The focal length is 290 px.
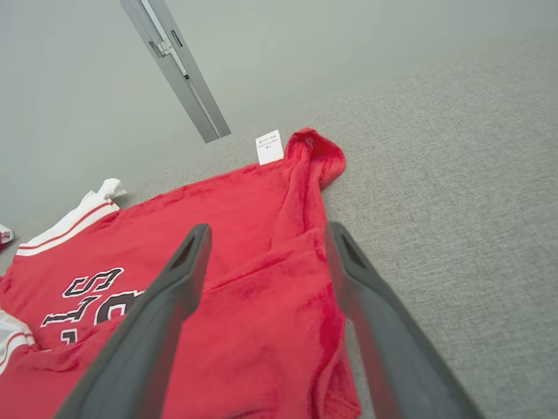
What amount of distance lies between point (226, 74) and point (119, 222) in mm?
467

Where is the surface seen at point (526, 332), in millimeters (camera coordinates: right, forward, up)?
(114, 137, -57)

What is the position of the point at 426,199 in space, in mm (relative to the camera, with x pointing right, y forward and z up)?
(102, 206, 7)

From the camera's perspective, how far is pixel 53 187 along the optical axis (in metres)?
0.816

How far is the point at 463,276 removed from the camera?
6.42 inches

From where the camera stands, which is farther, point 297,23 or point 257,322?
point 297,23

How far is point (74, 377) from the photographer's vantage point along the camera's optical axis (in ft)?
0.625

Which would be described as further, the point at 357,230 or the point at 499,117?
the point at 499,117

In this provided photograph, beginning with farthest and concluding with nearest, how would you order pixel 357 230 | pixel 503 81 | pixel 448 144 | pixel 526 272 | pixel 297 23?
pixel 297 23 > pixel 503 81 > pixel 448 144 > pixel 357 230 > pixel 526 272

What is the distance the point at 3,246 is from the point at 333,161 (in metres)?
0.545

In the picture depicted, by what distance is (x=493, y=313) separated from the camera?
14.7cm

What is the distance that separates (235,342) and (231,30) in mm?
627

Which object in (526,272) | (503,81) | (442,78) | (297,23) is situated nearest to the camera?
(526,272)

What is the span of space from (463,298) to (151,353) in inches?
6.19

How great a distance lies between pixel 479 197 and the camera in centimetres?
19.4

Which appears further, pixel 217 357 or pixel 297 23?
pixel 297 23

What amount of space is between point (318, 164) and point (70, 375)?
0.829 feet

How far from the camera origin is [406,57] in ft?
2.102

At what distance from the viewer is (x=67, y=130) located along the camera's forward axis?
70.3cm

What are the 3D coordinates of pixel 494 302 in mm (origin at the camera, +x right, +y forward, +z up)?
(108, 150, -47)

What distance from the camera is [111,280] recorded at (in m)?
0.250

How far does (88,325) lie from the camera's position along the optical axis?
0.716 ft

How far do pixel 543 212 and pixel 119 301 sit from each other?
0.975 ft
